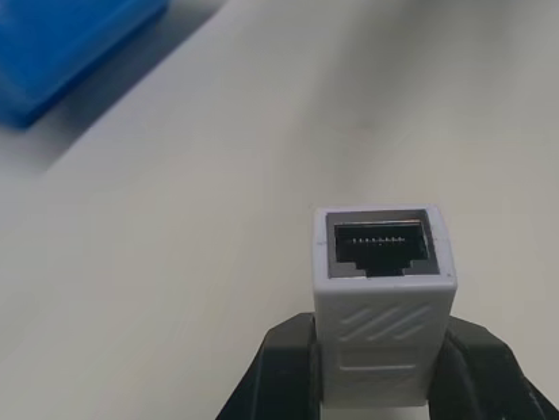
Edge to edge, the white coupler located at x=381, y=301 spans 20 millimeters.
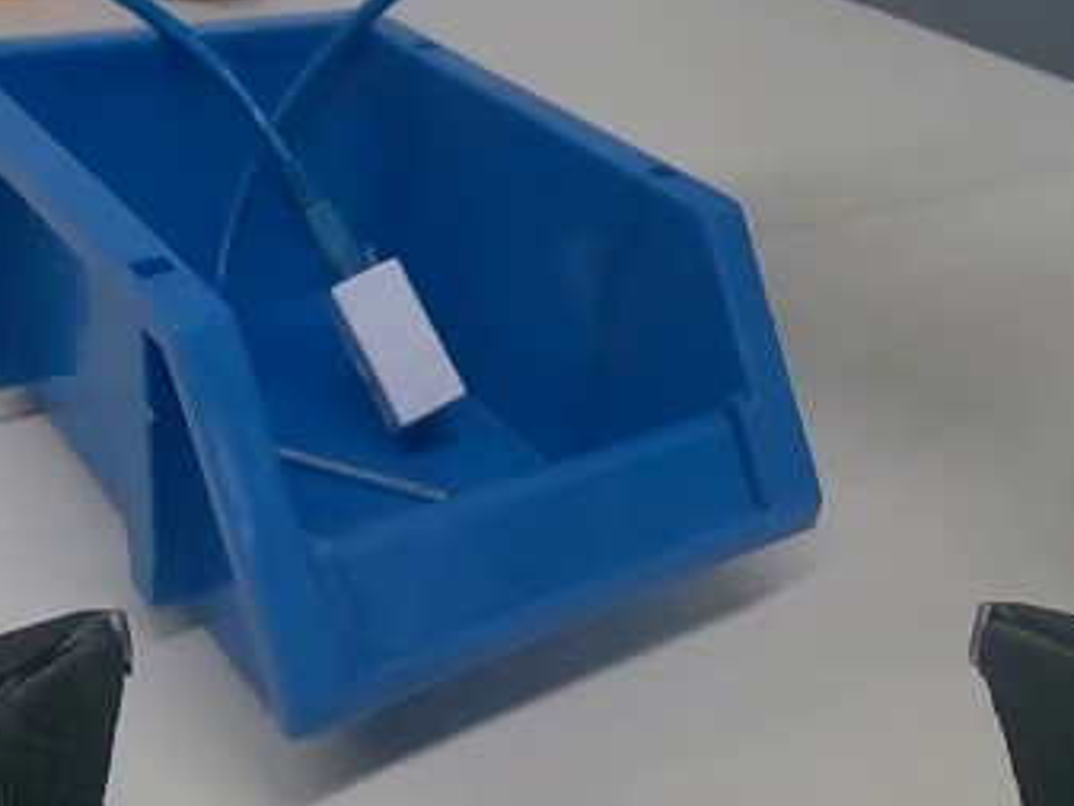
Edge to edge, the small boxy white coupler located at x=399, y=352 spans 18 millimeters.
